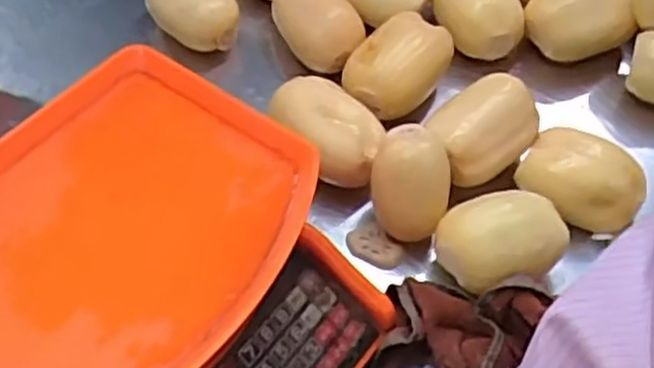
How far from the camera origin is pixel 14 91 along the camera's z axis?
752 mm

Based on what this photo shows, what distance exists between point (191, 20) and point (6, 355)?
0.374 meters

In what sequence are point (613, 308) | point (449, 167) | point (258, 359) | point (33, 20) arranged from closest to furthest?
point (613, 308) < point (258, 359) < point (449, 167) < point (33, 20)

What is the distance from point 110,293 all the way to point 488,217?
278 mm

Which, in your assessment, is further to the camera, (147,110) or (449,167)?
(449,167)

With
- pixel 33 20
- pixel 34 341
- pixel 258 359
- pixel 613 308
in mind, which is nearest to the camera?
pixel 613 308

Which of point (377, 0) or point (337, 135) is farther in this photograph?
point (377, 0)

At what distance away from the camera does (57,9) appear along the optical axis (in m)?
0.791

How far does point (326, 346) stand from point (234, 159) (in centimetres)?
14.4

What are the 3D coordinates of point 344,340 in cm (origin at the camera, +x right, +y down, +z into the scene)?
(1.2, 10.9, 55.2)

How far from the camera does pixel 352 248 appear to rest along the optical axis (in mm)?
645

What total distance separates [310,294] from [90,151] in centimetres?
18.5

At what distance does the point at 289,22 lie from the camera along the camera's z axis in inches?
29.42

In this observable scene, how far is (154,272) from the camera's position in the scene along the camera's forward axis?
50.5 cm

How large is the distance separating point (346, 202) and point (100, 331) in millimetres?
254

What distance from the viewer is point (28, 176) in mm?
537

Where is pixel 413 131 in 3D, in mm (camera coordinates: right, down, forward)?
(68, -42, 617)

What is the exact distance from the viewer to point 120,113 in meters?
0.565

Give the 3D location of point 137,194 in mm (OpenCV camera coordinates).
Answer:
(-132, 7, 539)

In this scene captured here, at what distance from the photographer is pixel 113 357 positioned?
46.2cm

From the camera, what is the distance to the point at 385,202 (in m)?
0.622

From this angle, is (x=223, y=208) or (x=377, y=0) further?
(x=377, y=0)

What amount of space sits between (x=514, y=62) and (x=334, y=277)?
0.341 metres
